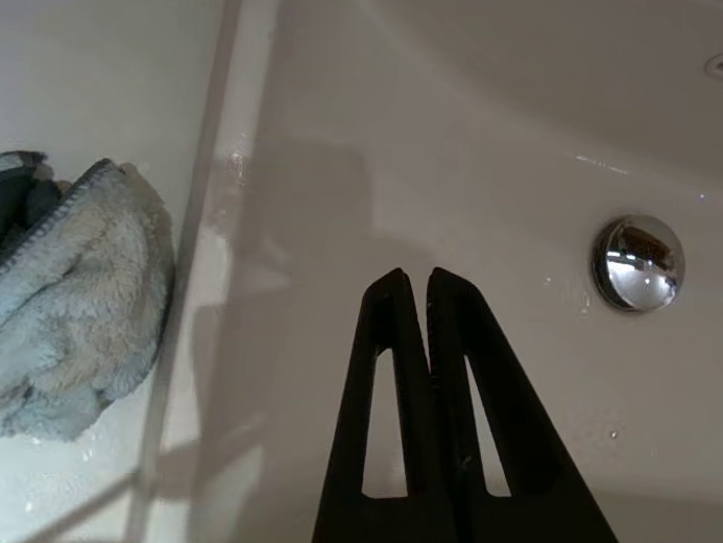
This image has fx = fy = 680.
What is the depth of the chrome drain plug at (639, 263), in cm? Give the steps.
Real span ≈ 6.5 cm
Edges: (639, 215), (639, 312)
Apparent span = 312 - 215 = 97 px
Depth = focal length * real span / apparent span = 680 * 6.5 / 97 = 45.6 cm
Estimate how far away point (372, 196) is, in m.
0.388
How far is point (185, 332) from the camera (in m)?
0.258
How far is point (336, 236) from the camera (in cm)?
37.3
